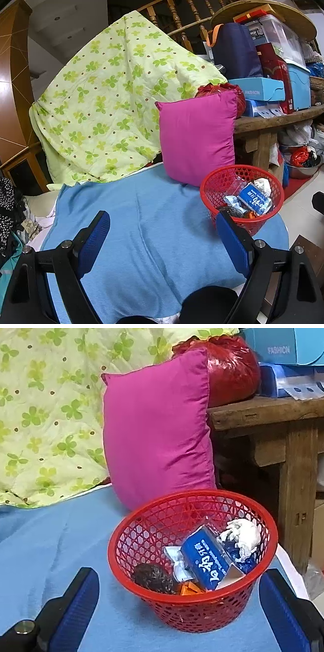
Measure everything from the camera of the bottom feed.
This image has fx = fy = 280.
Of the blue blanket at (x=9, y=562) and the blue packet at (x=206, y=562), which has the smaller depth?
the blue packet
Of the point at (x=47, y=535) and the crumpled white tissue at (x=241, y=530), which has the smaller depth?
the crumpled white tissue at (x=241, y=530)
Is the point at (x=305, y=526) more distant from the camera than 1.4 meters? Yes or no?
no
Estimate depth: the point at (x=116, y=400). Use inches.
~24.7 inches
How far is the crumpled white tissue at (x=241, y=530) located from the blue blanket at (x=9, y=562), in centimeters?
~63.2 centimeters
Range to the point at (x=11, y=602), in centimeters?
~51.6 centimeters
